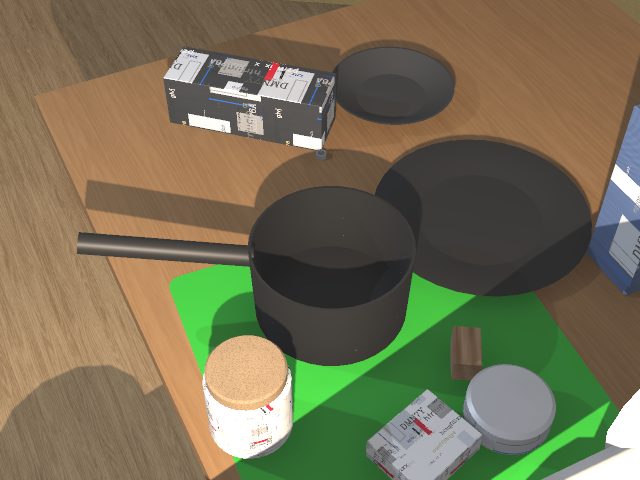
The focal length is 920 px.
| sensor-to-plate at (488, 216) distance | 42.6 inches. |
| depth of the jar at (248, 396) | 31.7 inches. |
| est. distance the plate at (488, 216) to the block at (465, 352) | 8.7 inches. |
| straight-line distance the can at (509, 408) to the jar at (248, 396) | 9.9 inches. |
